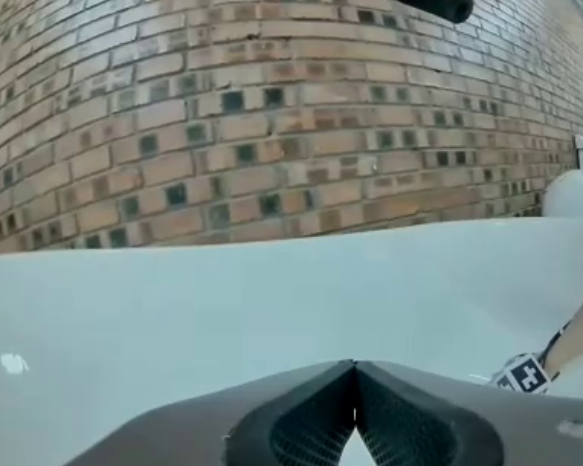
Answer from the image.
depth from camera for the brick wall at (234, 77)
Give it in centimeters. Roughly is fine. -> ~47 centimeters
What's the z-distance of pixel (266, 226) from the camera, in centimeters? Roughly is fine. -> ~52 centimeters
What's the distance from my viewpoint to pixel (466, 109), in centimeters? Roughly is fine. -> ~53 centimeters
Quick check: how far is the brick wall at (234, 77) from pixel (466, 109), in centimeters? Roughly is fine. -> ~66 centimeters
